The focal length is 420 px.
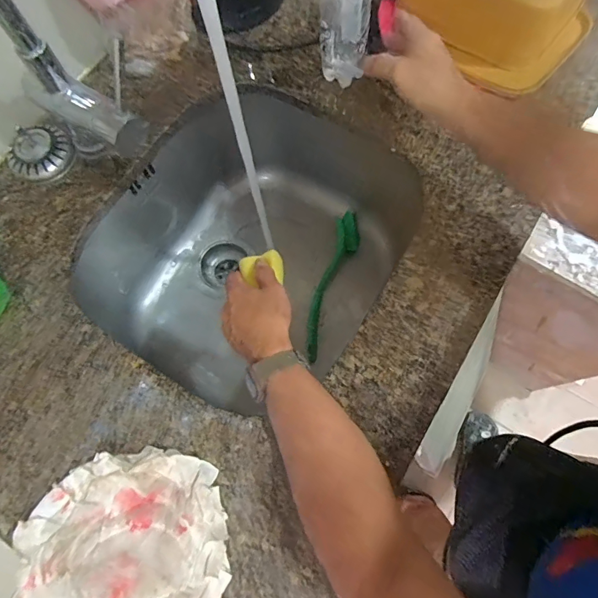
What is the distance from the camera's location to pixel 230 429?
1.343 ft

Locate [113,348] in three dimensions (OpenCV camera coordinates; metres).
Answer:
(-0.199, 0.053, 0.446)

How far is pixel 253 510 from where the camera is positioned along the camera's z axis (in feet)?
1.263

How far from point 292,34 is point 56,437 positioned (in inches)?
22.63

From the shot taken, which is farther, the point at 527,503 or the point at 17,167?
the point at 17,167

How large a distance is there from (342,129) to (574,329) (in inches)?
27.11

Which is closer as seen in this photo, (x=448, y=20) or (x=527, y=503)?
(x=527, y=503)

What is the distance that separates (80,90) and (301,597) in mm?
551

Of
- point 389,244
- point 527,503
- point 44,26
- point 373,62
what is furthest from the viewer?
point 389,244

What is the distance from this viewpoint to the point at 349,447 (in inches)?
13.62

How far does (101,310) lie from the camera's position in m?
0.617

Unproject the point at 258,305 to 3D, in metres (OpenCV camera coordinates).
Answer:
(-0.041, 0.007, 0.429)

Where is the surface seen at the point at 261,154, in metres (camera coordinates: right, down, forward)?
(-0.061, -0.236, 0.688)

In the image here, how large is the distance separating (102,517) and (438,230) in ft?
1.461

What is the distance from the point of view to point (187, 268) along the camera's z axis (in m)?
0.704

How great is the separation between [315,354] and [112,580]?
1.194 feet

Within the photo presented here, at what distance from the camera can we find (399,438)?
0.398 meters

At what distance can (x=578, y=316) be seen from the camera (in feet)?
2.737

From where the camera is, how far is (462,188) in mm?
485

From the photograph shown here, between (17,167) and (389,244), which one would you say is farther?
(389,244)

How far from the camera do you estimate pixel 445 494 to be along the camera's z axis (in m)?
1.123

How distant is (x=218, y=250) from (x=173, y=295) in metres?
0.111

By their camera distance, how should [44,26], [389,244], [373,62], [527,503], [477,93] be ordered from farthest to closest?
1. [389,244]
2. [44,26]
3. [373,62]
4. [477,93]
5. [527,503]
